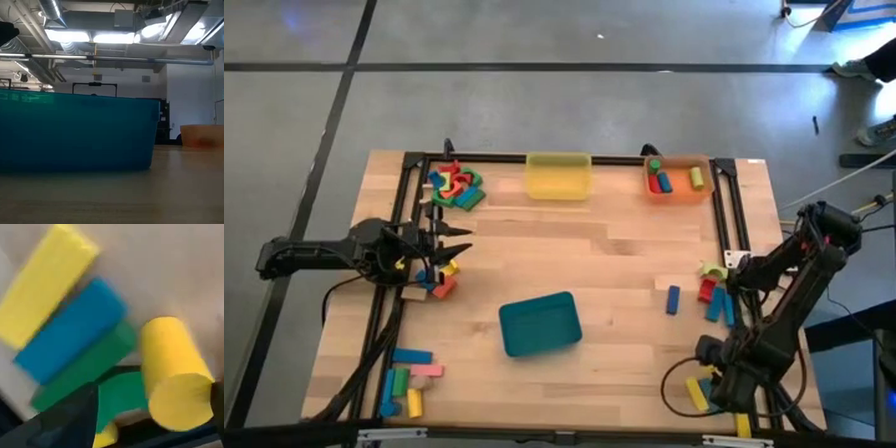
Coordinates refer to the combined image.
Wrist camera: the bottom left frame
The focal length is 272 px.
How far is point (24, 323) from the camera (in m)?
0.135
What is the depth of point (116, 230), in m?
0.128
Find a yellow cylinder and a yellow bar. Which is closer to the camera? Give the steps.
Yellow cylinder: pixel (176, 374), depth ≈ 9.7 cm
Yellow bar: pixel (43, 283), depth ≈ 12.5 cm
Depths: 9.7 < 12.5
Closer: yellow cylinder
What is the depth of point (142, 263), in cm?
13.5
